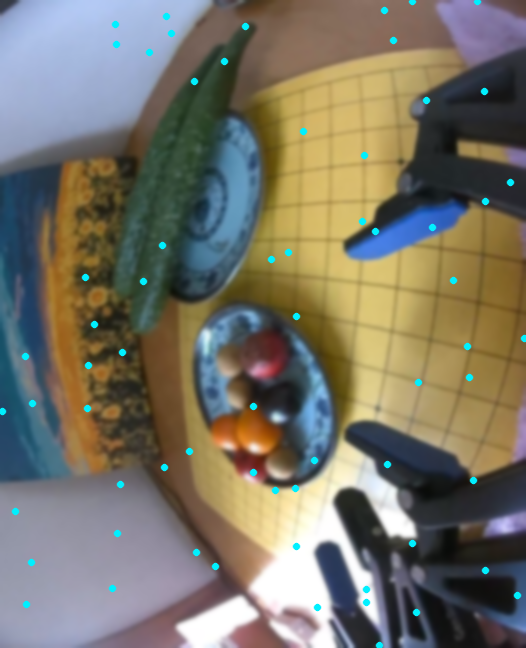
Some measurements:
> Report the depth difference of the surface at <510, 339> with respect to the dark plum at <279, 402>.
-3.0 inches.
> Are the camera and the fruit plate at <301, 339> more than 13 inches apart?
No.
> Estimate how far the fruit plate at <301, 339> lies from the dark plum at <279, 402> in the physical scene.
1.7 inches.
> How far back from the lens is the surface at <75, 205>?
12.4 inches.
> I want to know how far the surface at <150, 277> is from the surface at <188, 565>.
21.3 inches.
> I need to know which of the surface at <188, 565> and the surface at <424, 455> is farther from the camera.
The surface at <188, 565>.
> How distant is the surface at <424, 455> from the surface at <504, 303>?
3.4 inches.
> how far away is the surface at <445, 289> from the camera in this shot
4.6 inches.
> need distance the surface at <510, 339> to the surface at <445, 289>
1.7 inches.
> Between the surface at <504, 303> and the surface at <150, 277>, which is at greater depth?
The surface at <150, 277>.
